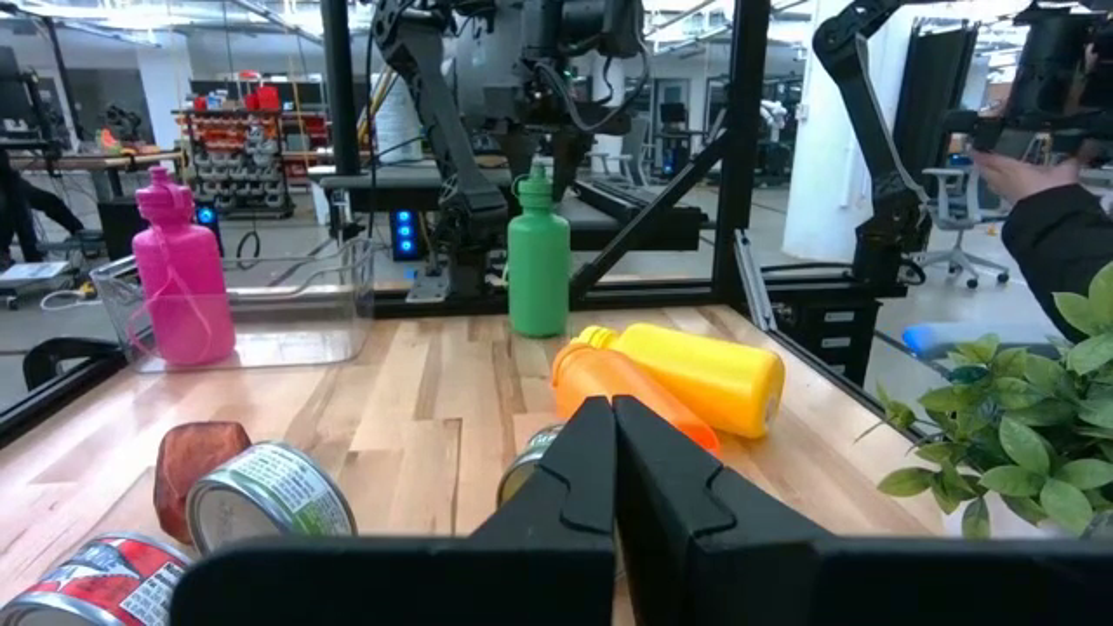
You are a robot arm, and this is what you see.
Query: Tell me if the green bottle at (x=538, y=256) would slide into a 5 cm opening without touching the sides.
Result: no
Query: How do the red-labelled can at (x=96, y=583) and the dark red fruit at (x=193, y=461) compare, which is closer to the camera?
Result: red-labelled can
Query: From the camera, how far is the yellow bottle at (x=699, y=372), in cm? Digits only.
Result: 45.3
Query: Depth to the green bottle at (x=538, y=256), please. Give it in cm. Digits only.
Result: 63.6
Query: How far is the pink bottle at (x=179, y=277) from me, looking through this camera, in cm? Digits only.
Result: 54.1
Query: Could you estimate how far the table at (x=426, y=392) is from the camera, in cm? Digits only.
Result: 54.2
